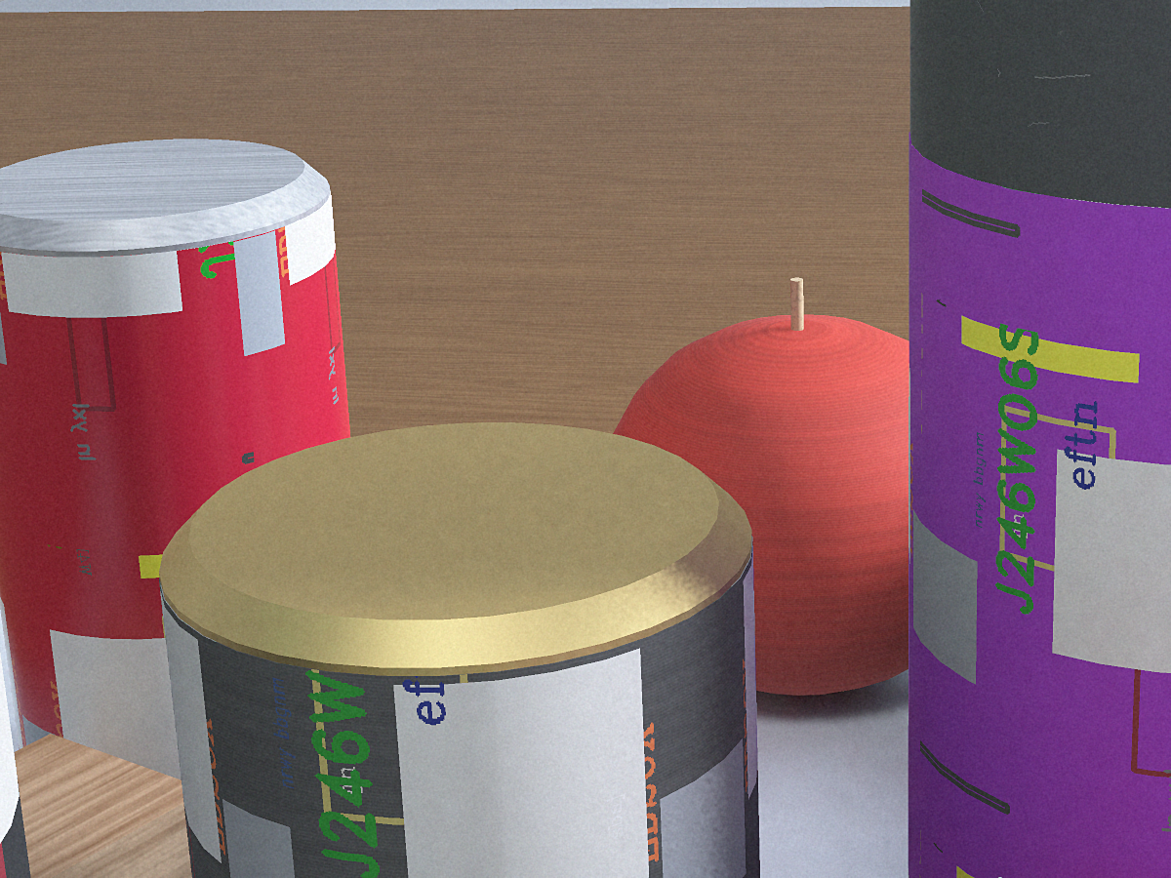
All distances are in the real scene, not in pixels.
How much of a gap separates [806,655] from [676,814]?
184 millimetres

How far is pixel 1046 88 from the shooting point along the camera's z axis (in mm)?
281

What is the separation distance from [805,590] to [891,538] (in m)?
0.019

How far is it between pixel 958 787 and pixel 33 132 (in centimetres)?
374.9

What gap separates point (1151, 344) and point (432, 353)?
2485mm

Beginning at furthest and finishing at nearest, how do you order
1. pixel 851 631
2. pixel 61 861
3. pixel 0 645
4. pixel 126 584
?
pixel 0 645 → pixel 851 631 → pixel 126 584 → pixel 61 861

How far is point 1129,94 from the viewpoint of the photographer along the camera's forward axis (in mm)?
275

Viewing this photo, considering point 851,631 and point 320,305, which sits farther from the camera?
point 851,631

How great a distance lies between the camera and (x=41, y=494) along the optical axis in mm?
422

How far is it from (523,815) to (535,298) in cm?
266.7

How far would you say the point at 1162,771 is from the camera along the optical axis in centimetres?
30.1

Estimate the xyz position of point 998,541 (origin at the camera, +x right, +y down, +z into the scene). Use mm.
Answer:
(51, 13, 305)

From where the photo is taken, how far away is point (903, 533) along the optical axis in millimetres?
467

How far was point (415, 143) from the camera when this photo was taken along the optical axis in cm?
372.6

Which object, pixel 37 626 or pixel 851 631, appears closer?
pixel 37 626

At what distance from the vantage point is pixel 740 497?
1.527ft

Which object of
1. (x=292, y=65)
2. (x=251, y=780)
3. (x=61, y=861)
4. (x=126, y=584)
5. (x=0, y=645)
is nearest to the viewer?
(x=251, y=780)

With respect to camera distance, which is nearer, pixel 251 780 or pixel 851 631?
pixel 251 780

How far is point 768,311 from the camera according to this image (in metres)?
2.850

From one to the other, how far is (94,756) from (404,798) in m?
0.153

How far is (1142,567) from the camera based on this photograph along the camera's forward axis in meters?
0.293

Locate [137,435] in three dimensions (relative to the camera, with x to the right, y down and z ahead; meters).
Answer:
(-0.075, -0.001, 0.413)

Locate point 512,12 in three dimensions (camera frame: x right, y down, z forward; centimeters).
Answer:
(-13.9, -81.6, 473.3)
